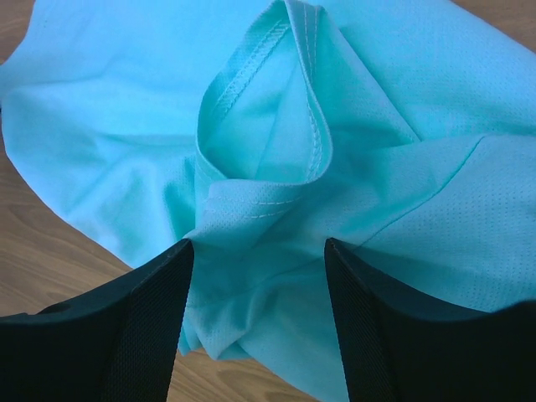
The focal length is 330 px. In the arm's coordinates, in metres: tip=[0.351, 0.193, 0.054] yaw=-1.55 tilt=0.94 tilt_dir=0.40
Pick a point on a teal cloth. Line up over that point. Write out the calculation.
Teal cloth: pixel (371, 125)
Where the gripper would land: (264, 244)
Offset right in the picture ~ 0.047 m
Offset up in the picture ~ 0.053 m
Picture right, in the arm's axes = (cos(yaw), sin(yaw)) = (cos(-1.55), sin(-1.55)) = (0.021, -1.000)
Picture up, in the arm's axes = (-sin(yaw), cos(yaw)) = (1.000, 0.021)
Move = offset right * picture right + offset up * picture up = 0.047 * (0.021, -1.000) + 0.053 * (1.000, 0.021) = (0.054, -0.046) m
Goal = tip + move = (0.351, 0.193) + (0.054, -0.046) = (0.405, 0.147) m
Length of the move = sqrt(0.054**2 + (-0.046)**2) = 0.071 m
Lined up before moving (within 0.02 m)? 0.071 >= 0.02, so no
